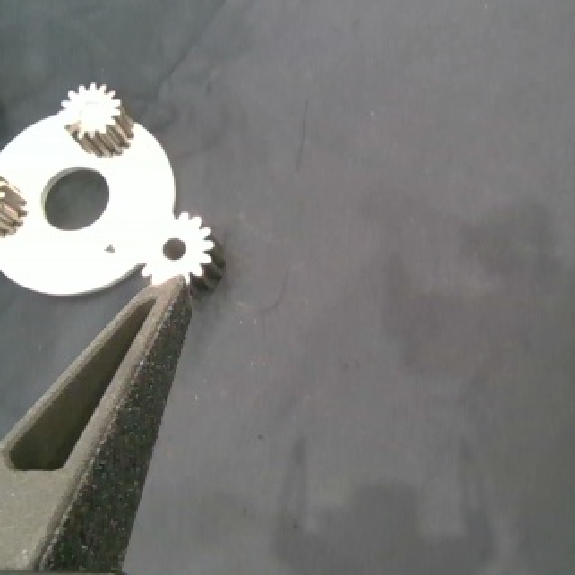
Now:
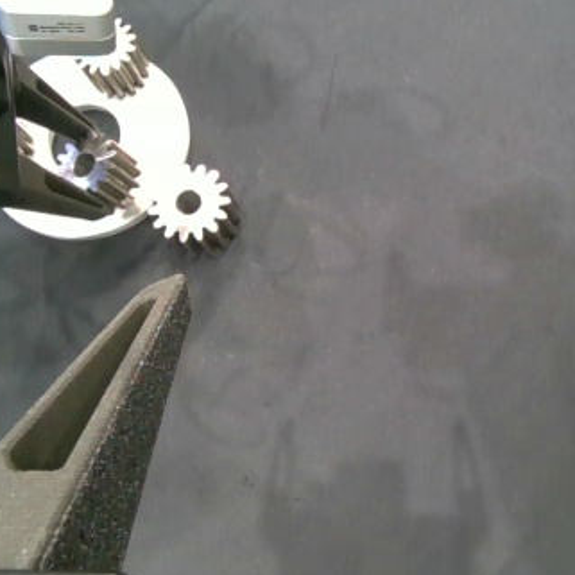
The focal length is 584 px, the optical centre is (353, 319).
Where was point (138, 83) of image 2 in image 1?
[124, 143]
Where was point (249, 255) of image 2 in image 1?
[235, 295]
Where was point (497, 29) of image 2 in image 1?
[457, 65]
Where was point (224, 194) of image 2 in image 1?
[208, 239]
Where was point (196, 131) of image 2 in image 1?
[179, 182]
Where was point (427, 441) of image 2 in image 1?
[417, 462]
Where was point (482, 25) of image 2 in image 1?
[443, 63]
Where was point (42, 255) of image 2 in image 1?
[38, 310]
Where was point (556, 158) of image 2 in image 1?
[521, 182]
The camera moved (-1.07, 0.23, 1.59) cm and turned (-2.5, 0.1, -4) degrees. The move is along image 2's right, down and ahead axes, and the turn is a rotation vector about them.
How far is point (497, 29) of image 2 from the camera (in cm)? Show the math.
Same point in image 1: (457, 65)
Lens distortion: small
Corrected for the turn = (457, 65) rotated by (2.5, -0.1, 4) degrees = (477, 42)
Shift in x = 477 − 497 = -20 px
Pixels from centre = 477 − 353 = 124 px
Depth = (focal length × move right − pixels from centre × move ahead) ÷ shift = (584 × (-1.07) − 124 × 1.59) ÷ (-20) = (-624.88 − 197.16) ÷ (-20) = -822.04 ÷ (-20) = 41.1 cm
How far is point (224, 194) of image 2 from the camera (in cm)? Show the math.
Same point in image 1: (208, 239)
Lens distortion: small
Corrected for the turn = (208, 239) rotated by (2.5, -0.1, 4) degrees = (213, 203)
Shift in x = 213 − 224 = -11 px
Pixels from centre = 213 − 353 = -140 px
Depth = (focal length × move right − pixels from centre × move ahead) ÷ shift = (584 × (-1.07) − (-140) × 1.59) ÷ (-11) = (-624.88 − (-222.6)) ÷ (-11) = -402.28 ÷ (-11) = 36.6 cm
